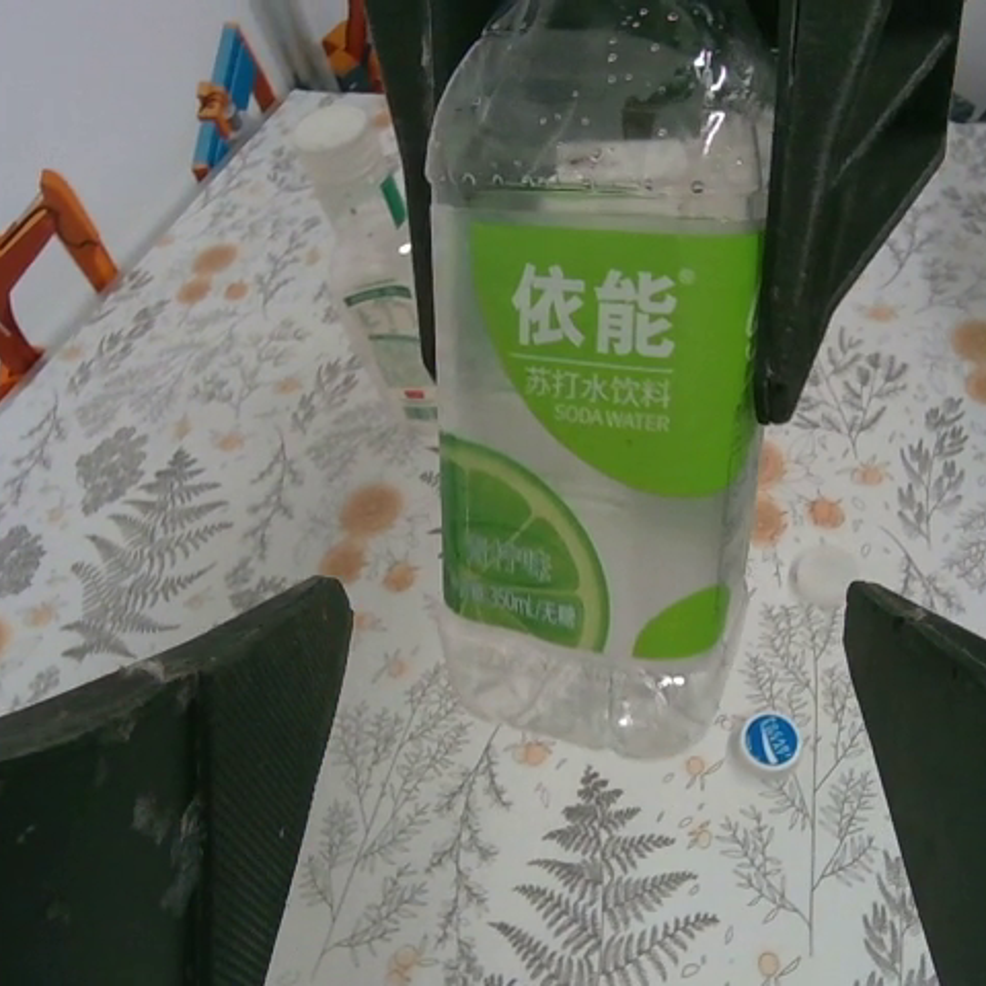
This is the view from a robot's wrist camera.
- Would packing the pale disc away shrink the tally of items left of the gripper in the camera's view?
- No
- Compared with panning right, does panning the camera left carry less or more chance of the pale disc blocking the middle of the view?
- Less
